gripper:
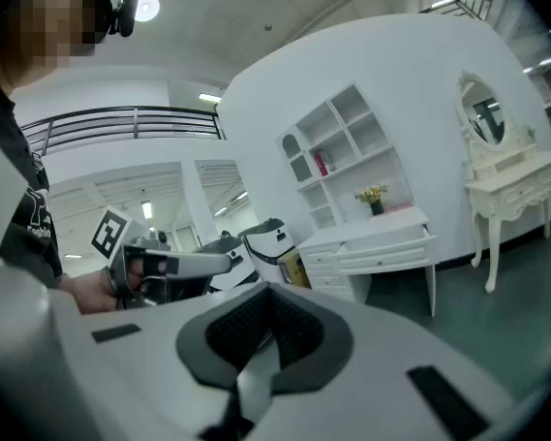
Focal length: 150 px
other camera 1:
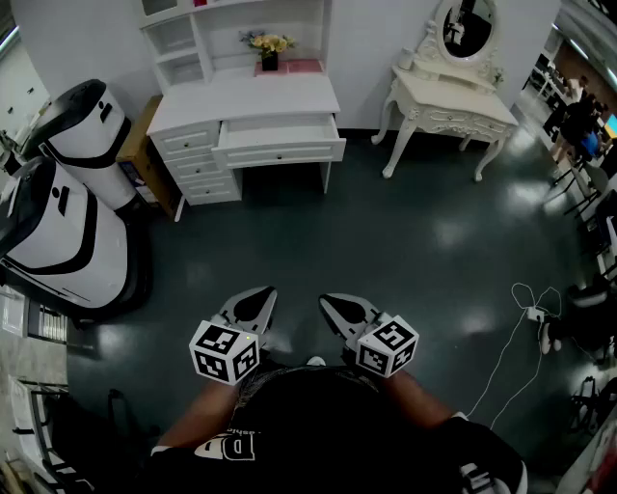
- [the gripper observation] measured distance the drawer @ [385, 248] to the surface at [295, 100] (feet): 6
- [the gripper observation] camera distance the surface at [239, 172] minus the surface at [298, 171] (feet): 3
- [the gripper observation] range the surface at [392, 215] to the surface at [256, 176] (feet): 6
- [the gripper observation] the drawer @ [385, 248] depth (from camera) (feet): 2
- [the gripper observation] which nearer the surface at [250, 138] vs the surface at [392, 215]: surface at [392, 215]
